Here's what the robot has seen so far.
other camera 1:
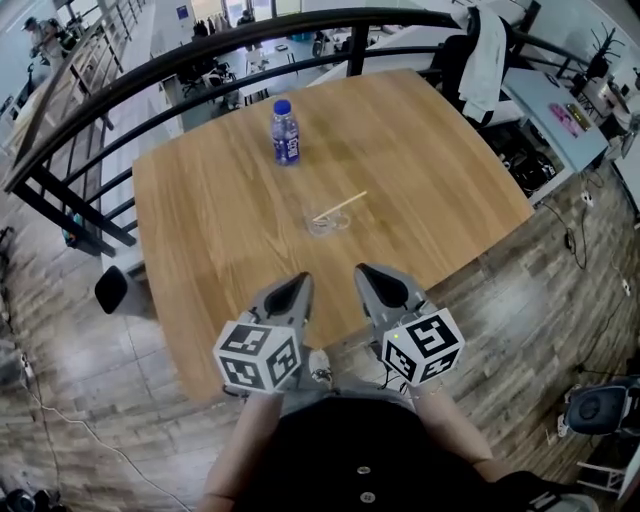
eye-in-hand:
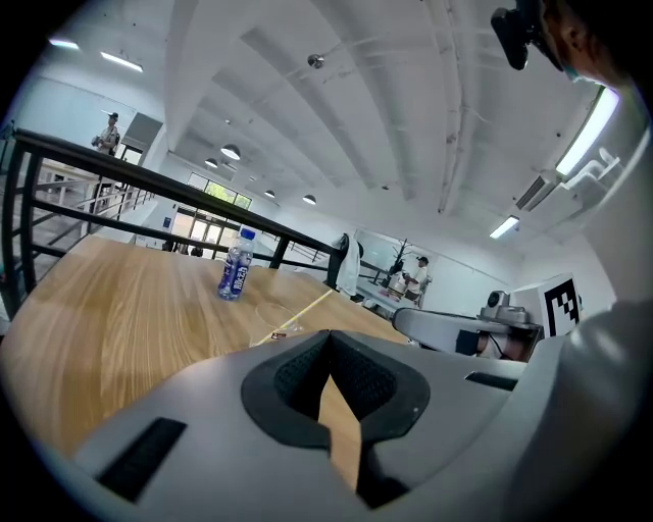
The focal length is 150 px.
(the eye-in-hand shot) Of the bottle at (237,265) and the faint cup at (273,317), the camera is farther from the bottle.
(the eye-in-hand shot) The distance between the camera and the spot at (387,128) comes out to 2.381 meters.
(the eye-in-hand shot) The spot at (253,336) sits 0.283 meters from the camera.
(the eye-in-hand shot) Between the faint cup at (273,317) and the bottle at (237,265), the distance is 0.181 meters.
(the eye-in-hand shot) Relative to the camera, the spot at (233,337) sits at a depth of 0.279 meters.
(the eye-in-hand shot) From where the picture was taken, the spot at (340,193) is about 5.686 meters away.
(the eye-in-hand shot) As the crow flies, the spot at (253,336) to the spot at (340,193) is 6.072 meters.
